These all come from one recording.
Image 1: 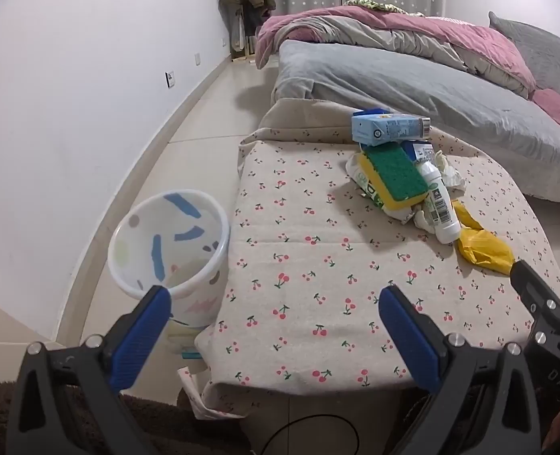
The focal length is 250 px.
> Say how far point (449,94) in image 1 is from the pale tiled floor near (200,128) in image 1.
~43.4 inches.
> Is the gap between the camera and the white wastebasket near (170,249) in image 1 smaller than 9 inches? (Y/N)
N.
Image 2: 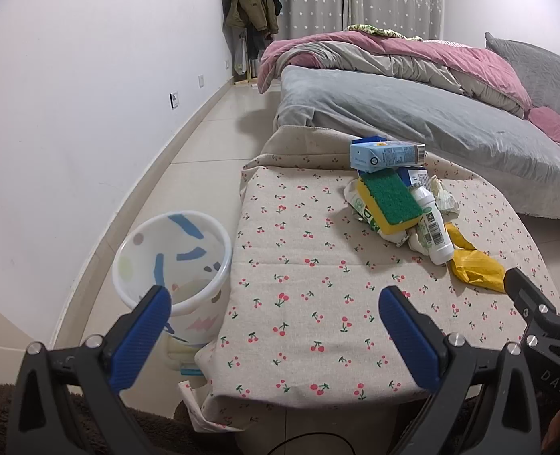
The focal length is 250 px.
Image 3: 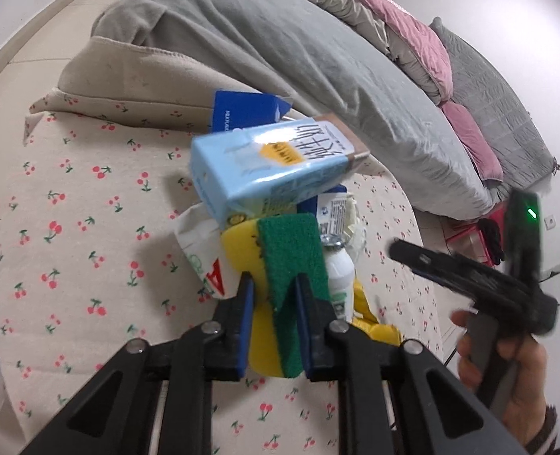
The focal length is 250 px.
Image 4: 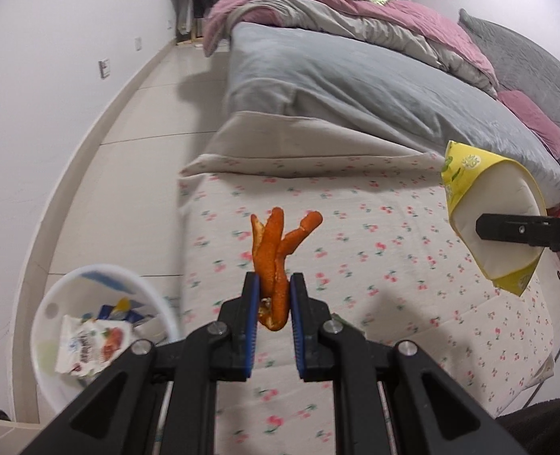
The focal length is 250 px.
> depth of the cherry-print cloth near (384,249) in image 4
~10.4 inches.
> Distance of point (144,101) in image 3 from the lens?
~6.6 inches.
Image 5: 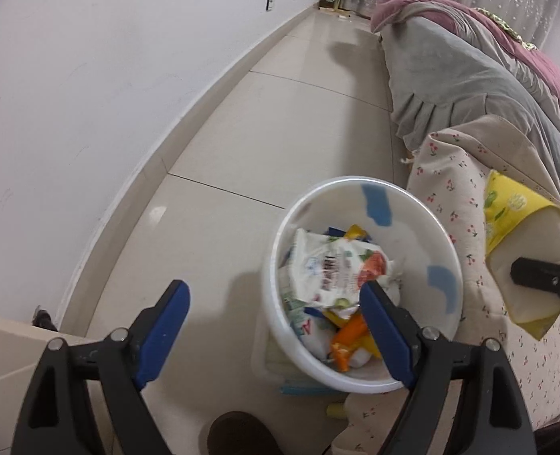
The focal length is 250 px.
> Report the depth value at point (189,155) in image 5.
~23.5 inches.
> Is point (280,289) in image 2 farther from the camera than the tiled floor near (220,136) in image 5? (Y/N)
N.
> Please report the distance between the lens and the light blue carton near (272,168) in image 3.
~5.0 inches.
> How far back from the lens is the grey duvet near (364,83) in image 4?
~10.7 inches.
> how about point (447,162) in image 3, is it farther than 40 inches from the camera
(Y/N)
N.
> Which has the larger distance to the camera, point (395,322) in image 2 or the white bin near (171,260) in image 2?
The white bin near (171,260) in image 2.
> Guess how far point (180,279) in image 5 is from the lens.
~17.9 inches.
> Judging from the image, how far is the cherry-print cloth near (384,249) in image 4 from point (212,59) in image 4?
~73.7 inches.
